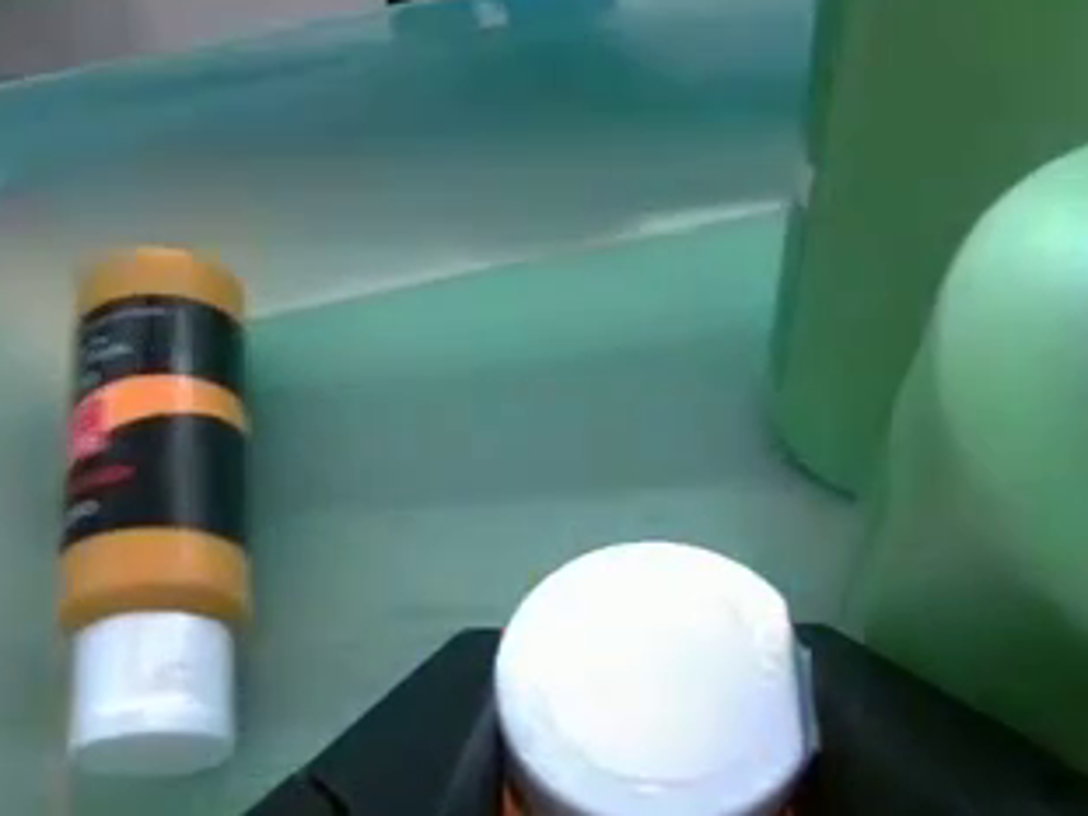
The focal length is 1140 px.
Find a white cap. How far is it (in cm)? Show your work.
Location: (648, 653)
Opposite edges: (508, 746), (804, 716)
Size in the image = sqrt((804 - 508)^2 + (746 - 716)^2) = 298 px
Actual size ≈ 2.4 cm
Distance from the camera = focal length * actual size / size in the image = 1140 * 2.4 / 298 = 9.2 cm
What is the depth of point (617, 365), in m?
0.245
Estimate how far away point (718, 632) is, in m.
0.097
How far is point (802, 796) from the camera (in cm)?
9.5
